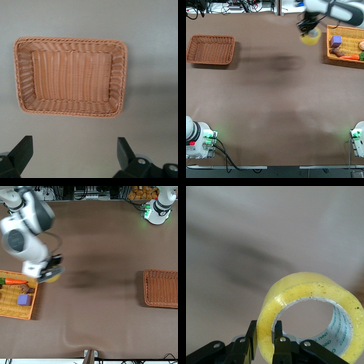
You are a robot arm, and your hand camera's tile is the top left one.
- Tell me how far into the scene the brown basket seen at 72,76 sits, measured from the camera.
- Estimated at 50.4 cm.
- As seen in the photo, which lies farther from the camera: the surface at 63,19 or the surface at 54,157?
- Probably the surface at 54,157.
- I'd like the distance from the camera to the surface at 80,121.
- Around 54.8 cm.
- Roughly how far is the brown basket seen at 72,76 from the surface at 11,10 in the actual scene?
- Looks like 29.0 cm.
